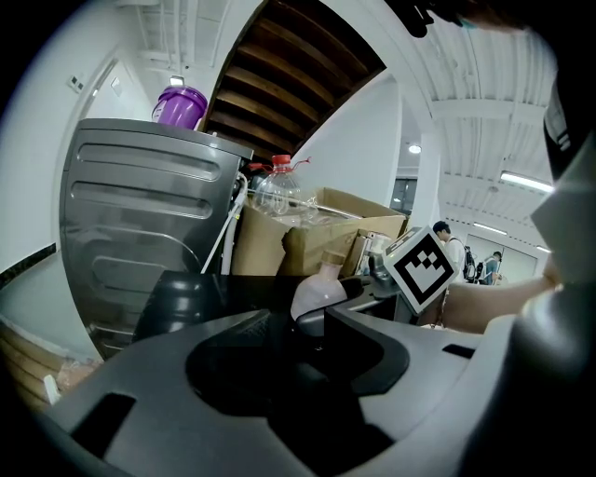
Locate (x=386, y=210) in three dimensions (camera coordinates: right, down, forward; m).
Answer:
(0.446, -0.146, 0.637)

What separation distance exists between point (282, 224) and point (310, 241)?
0.088m

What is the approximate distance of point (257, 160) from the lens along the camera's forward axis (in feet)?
6.736

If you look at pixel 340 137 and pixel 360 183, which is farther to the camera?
pixel 340 137

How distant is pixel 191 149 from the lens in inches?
9.98

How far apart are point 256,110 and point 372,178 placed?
5.001 feet

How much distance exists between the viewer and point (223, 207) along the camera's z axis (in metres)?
0.333

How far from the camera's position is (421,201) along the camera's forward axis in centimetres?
135.9

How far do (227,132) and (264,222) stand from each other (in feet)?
6.663

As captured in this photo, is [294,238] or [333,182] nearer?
[294,238]

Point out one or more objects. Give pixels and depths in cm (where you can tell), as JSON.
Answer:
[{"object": "purple-lidded jar", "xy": [182, 104]}, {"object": "bottle", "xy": [317, 293], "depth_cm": 17.3}]

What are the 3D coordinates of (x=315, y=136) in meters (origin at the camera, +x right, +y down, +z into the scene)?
(0.241, -1.433, 1.701)

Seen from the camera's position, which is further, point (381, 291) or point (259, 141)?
point (259, 141)

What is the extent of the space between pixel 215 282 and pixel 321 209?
23.62 inches

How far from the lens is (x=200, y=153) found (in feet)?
0.880

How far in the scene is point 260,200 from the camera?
453 millimetres

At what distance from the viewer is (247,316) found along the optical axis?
77 millimetres

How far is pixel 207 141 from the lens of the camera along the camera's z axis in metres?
0.266
